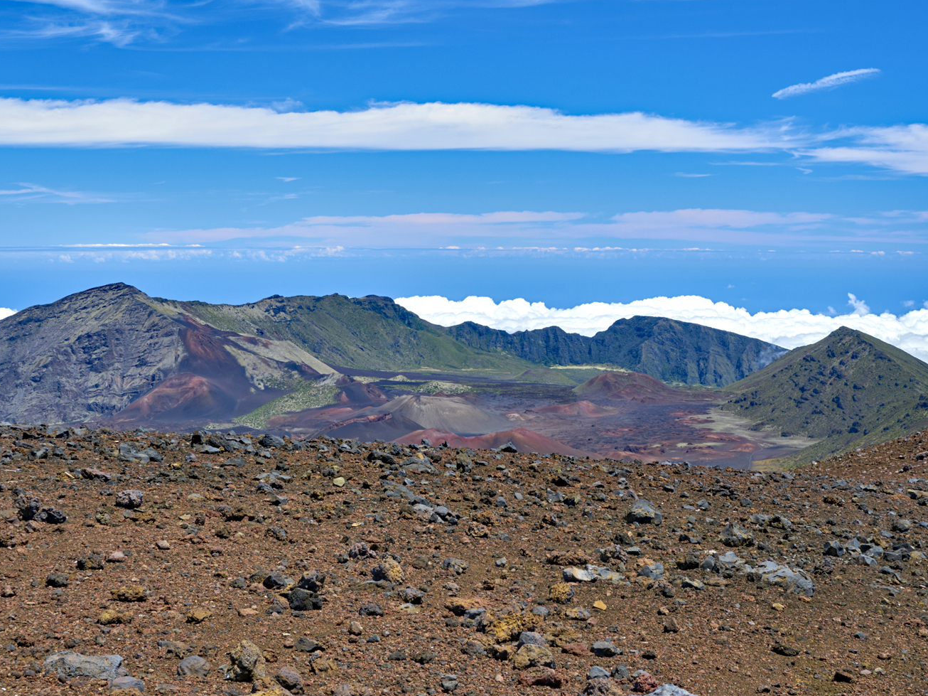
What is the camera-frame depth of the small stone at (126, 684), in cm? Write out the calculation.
Edge pixels: (108, 686), (145, 689)
True size across the view ≈ 41.3 cm
Size in the image = √((145 − 108)² + (689 − 686)²) = 37 px
Focal length ≈ 760 px
Depth = focal length × true size / size in the image = 760 × 41.3 / 37 = 848.3 cm
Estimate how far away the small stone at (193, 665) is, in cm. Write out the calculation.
Edge pixels: (177, 666), (209, 666)
True size across the view ≈ 36.8 cm
Size in the image = 209 − 177 = 32 px
Depth = focal length × true size / size in the image = 760 × 36.8 / 32 = 874.0 cm
